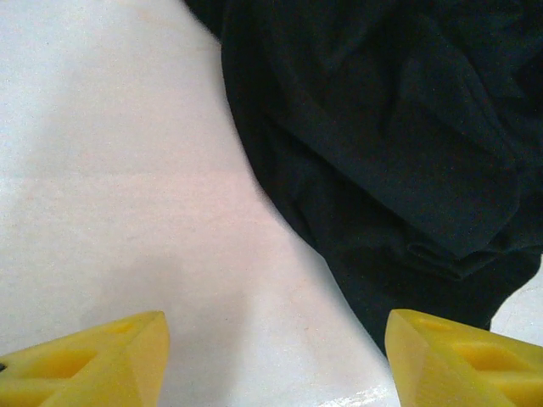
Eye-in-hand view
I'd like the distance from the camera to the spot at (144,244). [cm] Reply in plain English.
The spot at (144,244) sits 15 cm from the camera.
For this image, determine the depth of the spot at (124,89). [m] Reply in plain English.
The z-distance from the camera to the spot at (124,89) is 0.16 m.
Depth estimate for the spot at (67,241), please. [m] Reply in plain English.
The spot at (67,241) appears at a camera distance of 0.14 m.
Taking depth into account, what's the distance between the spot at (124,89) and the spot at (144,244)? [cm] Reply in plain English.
Straight-line distance, the spot at (124,89) to the spot at (144,244): 7 cm.
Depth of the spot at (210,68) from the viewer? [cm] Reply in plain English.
Along the camera's viewing axis, the spot at (210,68) is 18 cm out.
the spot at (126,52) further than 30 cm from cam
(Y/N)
N
